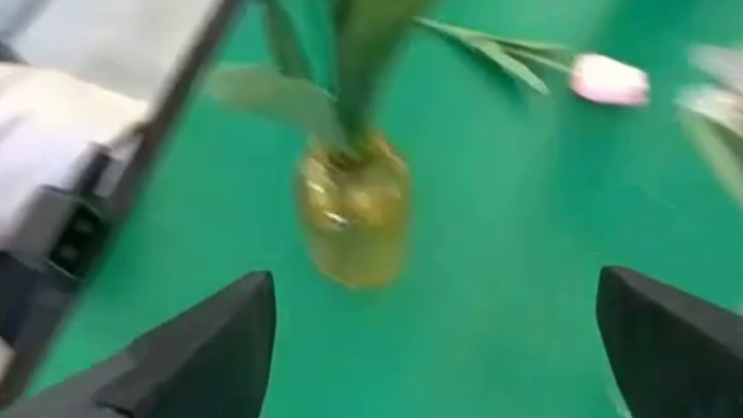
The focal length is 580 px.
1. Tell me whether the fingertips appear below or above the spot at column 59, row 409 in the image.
In the image, the fingertips are above the spot at column 59, row 409.
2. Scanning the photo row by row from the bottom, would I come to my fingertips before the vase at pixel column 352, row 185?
Yes.
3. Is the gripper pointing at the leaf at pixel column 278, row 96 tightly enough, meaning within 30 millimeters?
no
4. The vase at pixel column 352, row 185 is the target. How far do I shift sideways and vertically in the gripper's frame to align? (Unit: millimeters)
Aligning the claw with the vase at pixel column 352, row 185 in the gripper's frame takes 21 millimeters to the left and 39 millimeters down.
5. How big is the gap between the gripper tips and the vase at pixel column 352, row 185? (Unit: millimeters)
The separation between the fingertips and the vase at pixel column 352, row 185 measures 183 millimeters.
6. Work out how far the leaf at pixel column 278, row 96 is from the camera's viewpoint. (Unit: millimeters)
The camera's distance to the leaf at pixel column 278, row 96 comes out to 190 millimeters.
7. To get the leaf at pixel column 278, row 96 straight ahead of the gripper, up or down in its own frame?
For pointing at the leaf at pixel column 278, row 96, the required vertical shift in the gripper frame is up.
